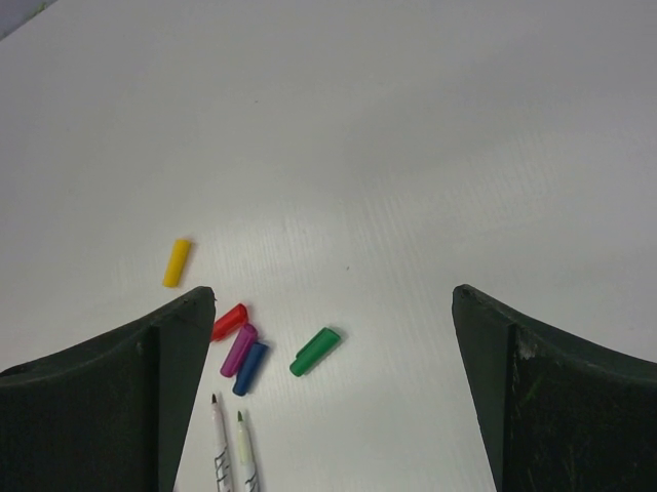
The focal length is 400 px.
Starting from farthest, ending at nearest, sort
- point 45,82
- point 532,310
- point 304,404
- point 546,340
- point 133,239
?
point 45,82 → point 133,239 → point 304,404 → point 532,310 → point 546,340

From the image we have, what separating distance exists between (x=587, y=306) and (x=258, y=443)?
0.768 ft

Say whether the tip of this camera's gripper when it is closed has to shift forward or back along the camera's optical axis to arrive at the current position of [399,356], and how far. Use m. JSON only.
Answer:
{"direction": "forward", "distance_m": 0.111}

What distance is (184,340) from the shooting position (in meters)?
0.12

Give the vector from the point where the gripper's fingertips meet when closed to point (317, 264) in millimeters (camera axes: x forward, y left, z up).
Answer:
(142, 12, 6)

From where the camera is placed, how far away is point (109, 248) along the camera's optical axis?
1.231 ft

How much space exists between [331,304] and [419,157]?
119 mm

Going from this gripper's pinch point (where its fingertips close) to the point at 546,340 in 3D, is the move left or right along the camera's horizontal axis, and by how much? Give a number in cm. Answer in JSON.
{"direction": "right", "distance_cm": 4.9}

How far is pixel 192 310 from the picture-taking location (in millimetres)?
127

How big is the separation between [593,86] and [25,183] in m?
0.54

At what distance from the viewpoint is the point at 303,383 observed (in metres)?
0.28

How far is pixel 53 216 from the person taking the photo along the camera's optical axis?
1.358 ft

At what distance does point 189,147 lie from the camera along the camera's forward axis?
1.168 feet

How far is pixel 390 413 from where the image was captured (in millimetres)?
257

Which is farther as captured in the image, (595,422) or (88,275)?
(88,275)

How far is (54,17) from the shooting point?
1.547 ft

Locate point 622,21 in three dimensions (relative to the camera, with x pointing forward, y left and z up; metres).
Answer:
(0.239, -0.173, 0.139)

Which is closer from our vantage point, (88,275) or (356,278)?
(356,278)

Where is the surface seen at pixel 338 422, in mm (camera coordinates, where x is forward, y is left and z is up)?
(269, -2, -115)

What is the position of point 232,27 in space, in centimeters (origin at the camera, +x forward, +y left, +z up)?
(35.8, 9.2, 20.2)

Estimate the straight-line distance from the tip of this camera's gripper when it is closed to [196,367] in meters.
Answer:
0.05

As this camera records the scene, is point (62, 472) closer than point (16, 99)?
Yes

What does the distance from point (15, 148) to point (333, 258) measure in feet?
1.39

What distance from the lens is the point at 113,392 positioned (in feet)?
0.27

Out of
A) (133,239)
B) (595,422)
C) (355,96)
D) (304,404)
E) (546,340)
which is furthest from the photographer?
(133,239)

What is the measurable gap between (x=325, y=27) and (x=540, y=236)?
0.750 ft

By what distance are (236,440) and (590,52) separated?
0.35 metres
